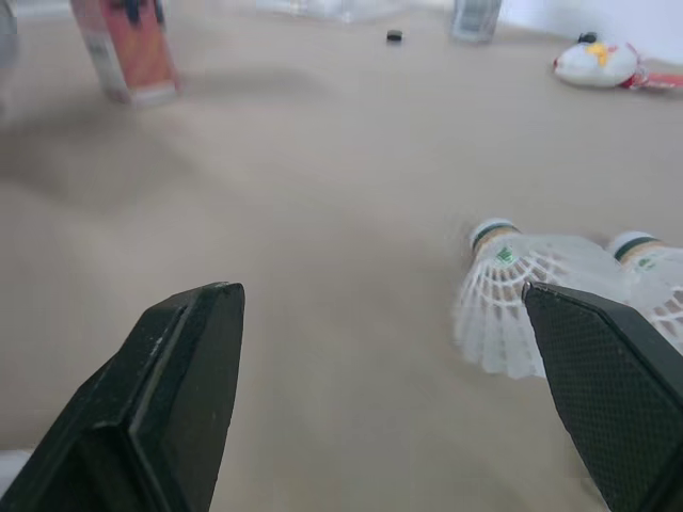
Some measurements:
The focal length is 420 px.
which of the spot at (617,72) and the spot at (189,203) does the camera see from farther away the spot at (617,72)
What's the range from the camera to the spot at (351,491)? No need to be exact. Depth: 10 centimetres.
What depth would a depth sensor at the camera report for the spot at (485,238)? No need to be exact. 21 centimetres.
